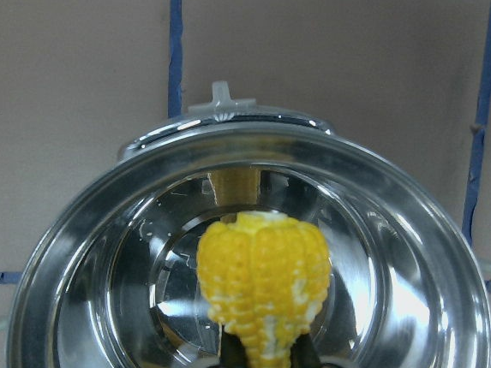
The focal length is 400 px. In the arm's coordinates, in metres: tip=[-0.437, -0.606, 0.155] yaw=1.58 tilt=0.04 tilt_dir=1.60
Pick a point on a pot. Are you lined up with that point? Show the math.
Pot: at (110, 309)
Spot straight below the gripper: (262, 341)
Error right in the image ≈ -0.088 m
Error up in the image ≈ -0.022 m (measured in the arm's xy plane; from this camera angle, the point appears above the landing spot)
Image right, in the arm's axes = (cos(yaw), sin(yaw)) = (cos(1.58), sin(1.58)) = (-0.009, 1.000)
Image up, in the arm's axes = (-sin(yaw), cos(yaw)) = (-1.000, -0.009)
Move = error right · image right + error up · image up = -0.088 · (-0.009, 1.000) + (-0.022) · (-1.000, -0.009) = (0.023, -0.088) m
New position = tip + move = (-0.437, -0.606) + (0.023, -0.088) = (-0.414, -0.694) m
Length of the move = √(0.023² + (-0.088)²) = 0.091 m
Lined up (within 0.02 m)? 0.091 ≥ 0.02, so no
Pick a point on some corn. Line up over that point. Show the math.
Corn: at (264, 270)
Spot straight below the gripper: (262, 341)
Error right in the image ≈ -0.001 m
Error up in the image ≈ 0.035 m
Image right, in the arm's axes = (cos(yaw), sin(yaw)) = (cos(1.58), sin(1.58)) = (-0.009, 1.000)
Image up, in the arm's axes = (-sin(yaw), cos(yaw)) = (-1.000, -0.009)
Move = error right · image right + error up · image up = -0.001 · (-0.009, 1.000) + 0.035 · (-1.000, -0.009) = (-0.035, -0.001) m
New position = tip + move = (-0.437, -0.606) + (-0.035, -0.001) = (-0.472, -0.607) m
Length of the move = √((-0.035)² + (-0.001)²) = 0.035 m
Lined up to begin with (within 0.02 m)? 0.035 ≥ 0.02, so no
